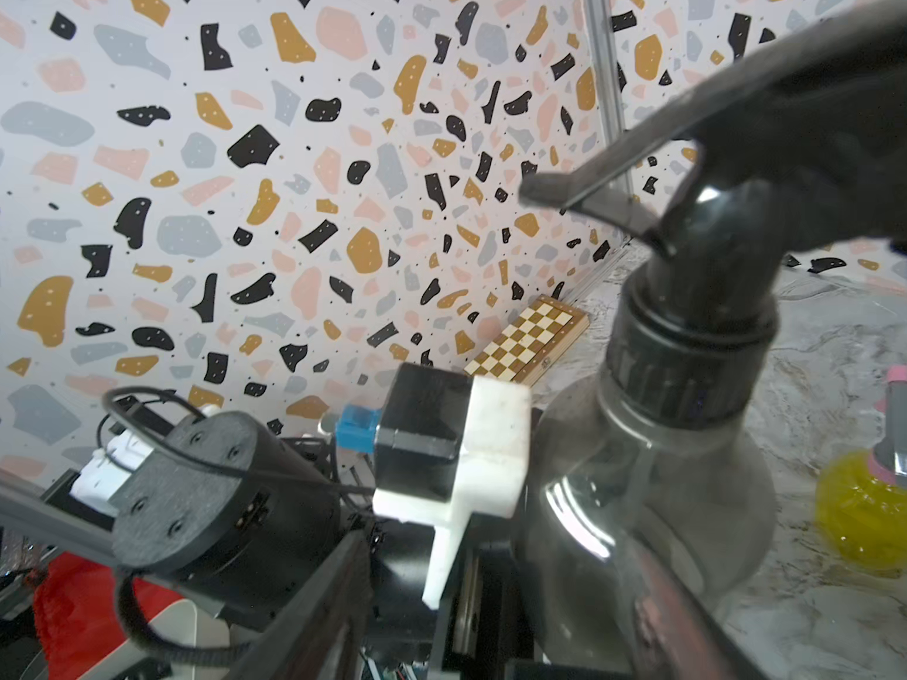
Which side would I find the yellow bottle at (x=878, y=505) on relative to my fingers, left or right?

Right.

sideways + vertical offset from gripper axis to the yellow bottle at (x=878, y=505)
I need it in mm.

339 mm right; 200 mm down.

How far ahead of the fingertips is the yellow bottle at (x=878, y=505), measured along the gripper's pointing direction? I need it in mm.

186 mm.

